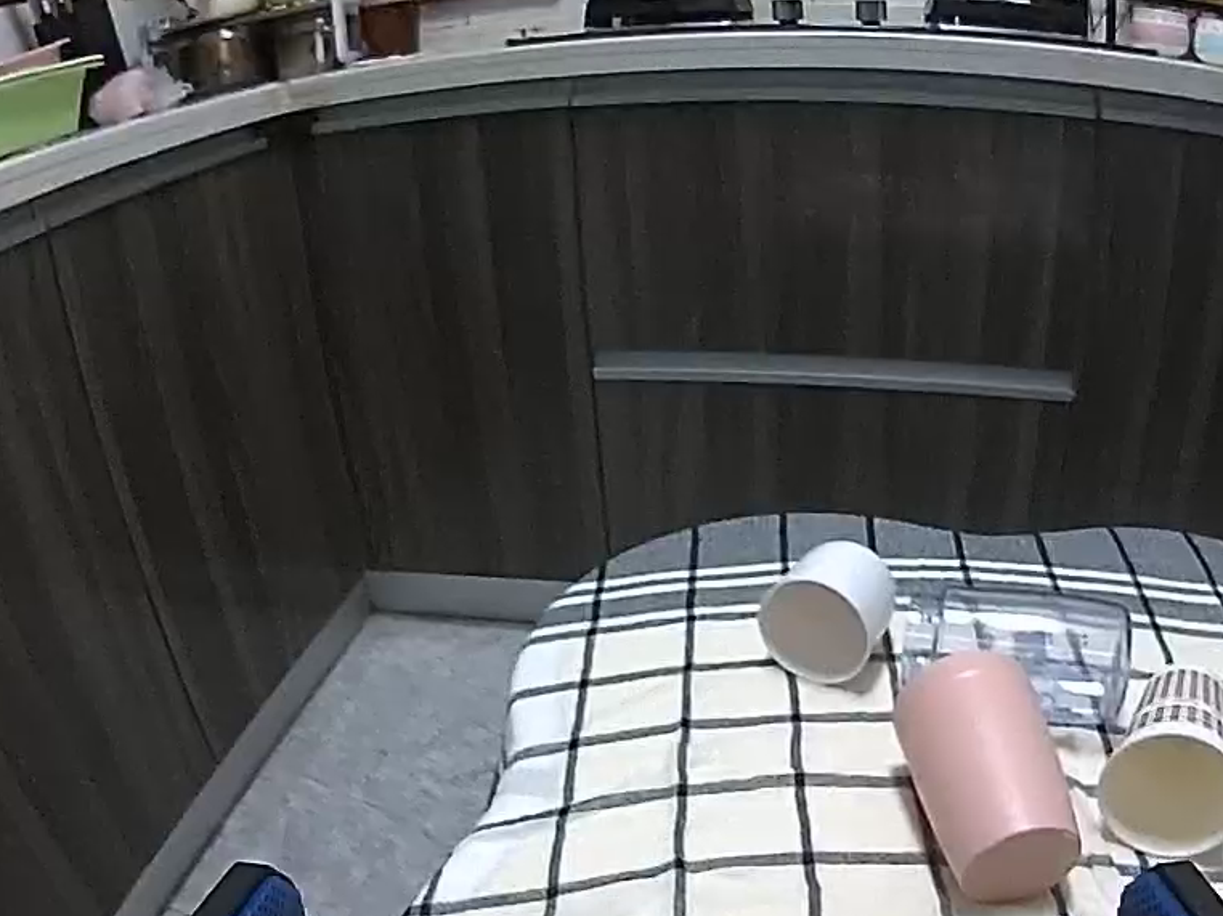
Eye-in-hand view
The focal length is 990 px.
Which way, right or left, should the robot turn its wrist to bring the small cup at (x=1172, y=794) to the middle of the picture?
Right
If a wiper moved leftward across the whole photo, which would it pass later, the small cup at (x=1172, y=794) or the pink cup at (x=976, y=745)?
The pink cup
